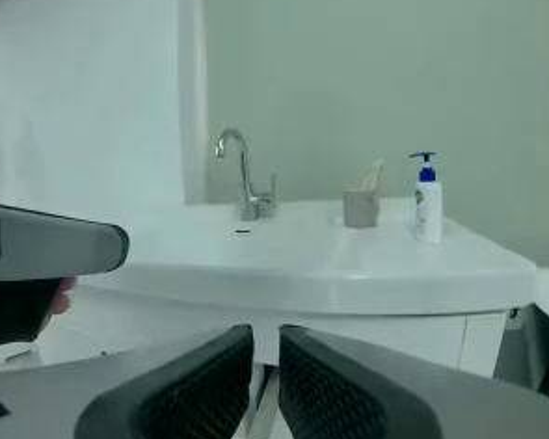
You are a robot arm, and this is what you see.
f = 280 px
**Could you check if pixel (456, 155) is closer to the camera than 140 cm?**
yes

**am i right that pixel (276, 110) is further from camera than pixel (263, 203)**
yes

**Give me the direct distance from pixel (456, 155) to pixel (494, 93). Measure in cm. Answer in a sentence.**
The actual distance between pixel (456, 155) and pixel (494, 93) is close to 26.0 cm.

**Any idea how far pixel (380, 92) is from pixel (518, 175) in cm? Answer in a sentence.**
A straight line from pixel (380, 92) to pixel (518, 175) would be 56.5 cm long.

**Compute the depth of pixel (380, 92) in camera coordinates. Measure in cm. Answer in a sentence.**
The range from the camera to pixel (380, 92) is 86.7 cm.

